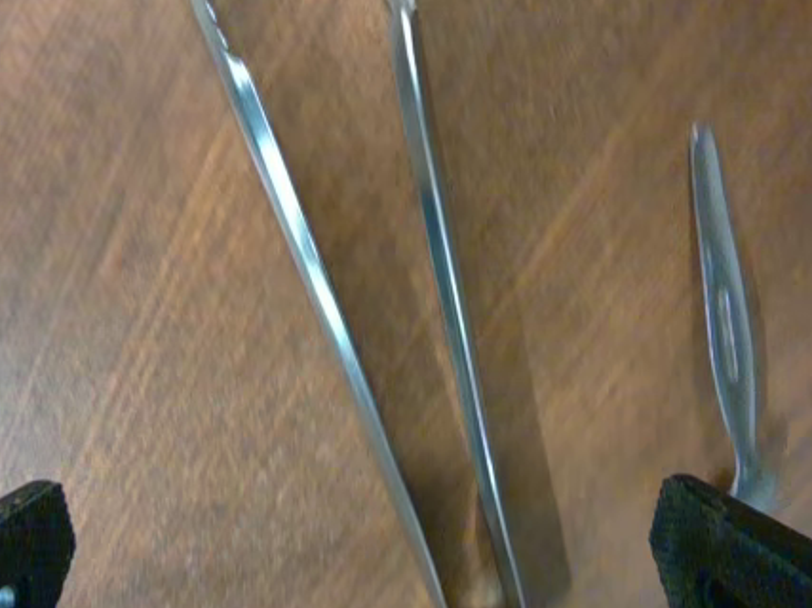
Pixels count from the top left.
How much approach distance remains between the fingertips and the shiny metal spoon at (x=731, y=329)?
Answer: 7.1 centimeters more.
hmm, the shiny metal spoon at (x=731, y=329)... left of my hand or right?
Answer: I'd say right.
